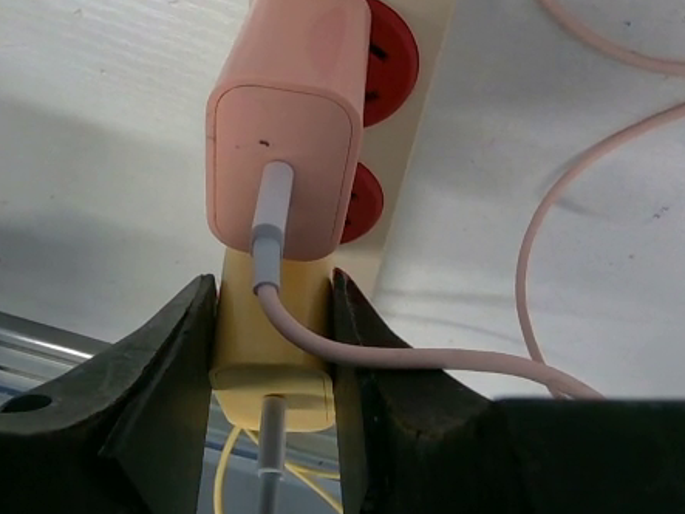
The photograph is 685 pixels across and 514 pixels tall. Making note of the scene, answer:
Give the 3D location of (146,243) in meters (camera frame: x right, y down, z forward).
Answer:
(-0.081, -0.005, 0.244)

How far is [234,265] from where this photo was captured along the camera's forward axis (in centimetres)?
13.6

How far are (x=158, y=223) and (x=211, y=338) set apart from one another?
14.5 cm

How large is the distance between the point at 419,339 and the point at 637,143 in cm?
12.4

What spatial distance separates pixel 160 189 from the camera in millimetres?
219

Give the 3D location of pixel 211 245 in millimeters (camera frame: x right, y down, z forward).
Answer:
(-53, -5, 240)

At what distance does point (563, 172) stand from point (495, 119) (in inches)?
1.21

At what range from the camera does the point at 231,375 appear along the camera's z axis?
0.282ft

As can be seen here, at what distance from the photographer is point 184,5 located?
16.4cm

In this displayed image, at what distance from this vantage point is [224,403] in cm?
7.5

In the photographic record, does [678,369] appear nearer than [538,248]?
No

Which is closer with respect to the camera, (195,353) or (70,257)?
(195,353)

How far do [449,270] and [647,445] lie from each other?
20.3cm

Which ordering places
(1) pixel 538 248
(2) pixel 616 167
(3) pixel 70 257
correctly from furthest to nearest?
(3) pixel 70 257 → (1) pixel 538 248 → (2) pixel 616 167

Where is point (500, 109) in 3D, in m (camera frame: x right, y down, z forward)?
(0.046, -0.044, 0.181)

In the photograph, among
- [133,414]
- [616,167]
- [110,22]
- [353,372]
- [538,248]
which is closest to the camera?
[133,414]

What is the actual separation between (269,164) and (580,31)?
100 mm

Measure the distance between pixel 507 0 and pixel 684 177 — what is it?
3.32 inches

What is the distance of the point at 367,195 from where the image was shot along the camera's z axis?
17.1 cm

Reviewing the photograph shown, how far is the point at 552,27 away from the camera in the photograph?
160 mm

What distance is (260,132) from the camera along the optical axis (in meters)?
0.11

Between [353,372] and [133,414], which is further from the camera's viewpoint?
[353,372]

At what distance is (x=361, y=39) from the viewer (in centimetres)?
11.6
